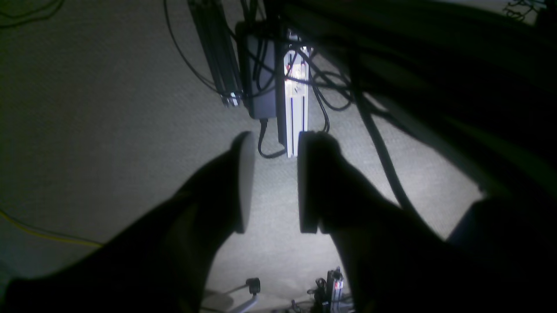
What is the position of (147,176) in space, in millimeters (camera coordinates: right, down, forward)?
(-442, 58, 770)

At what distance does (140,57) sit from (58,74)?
208mm

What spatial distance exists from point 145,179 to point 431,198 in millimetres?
1098

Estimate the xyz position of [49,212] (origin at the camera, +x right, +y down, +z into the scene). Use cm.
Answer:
(-80.8, 18.7, 80.5)

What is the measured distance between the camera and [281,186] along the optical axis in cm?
83.9

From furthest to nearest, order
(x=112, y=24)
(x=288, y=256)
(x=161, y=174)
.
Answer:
(x=288, y=256), (x=161, y=174), (x=112, y=24)

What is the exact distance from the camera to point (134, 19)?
1.734 ft

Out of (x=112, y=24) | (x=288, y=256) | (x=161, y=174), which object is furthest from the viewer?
(x=288, y=256)

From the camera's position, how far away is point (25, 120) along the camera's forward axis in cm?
62.1

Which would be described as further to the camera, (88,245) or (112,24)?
(88,245)

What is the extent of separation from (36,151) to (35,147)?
0.017 metres

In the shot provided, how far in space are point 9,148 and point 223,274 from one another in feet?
2.839

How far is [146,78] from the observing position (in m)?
0.601

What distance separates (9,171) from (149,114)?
0.489 metres

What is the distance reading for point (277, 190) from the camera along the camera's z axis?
2.777 feet

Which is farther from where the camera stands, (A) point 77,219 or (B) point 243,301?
(B) point 243,301

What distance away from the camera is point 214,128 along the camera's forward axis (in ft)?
2.310

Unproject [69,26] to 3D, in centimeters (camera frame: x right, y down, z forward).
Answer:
(-48.0, -29.7, 52.0)

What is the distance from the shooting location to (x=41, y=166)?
2.306ft

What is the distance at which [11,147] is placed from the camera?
0.657 m

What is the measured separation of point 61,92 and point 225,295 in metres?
1.050

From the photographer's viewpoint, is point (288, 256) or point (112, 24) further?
point (288, 256)

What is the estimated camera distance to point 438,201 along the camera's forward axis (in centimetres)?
100.3
